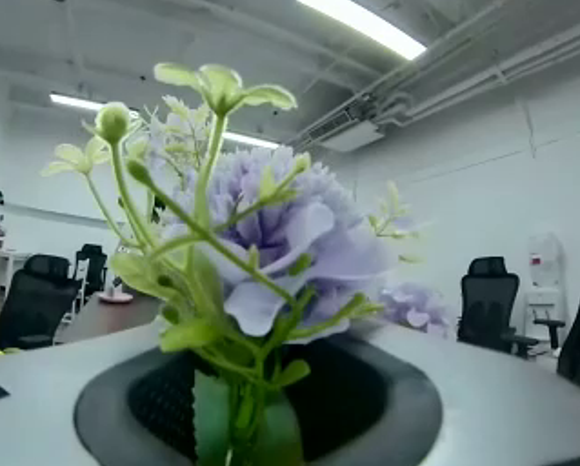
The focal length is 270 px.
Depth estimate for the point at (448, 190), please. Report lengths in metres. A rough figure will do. 3.30m
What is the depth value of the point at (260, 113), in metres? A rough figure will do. 4.48m
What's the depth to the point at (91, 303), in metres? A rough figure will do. 1.59m
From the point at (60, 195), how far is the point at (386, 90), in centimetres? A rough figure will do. 566cm
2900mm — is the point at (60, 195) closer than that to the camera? No
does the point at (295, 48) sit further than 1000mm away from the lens Yes
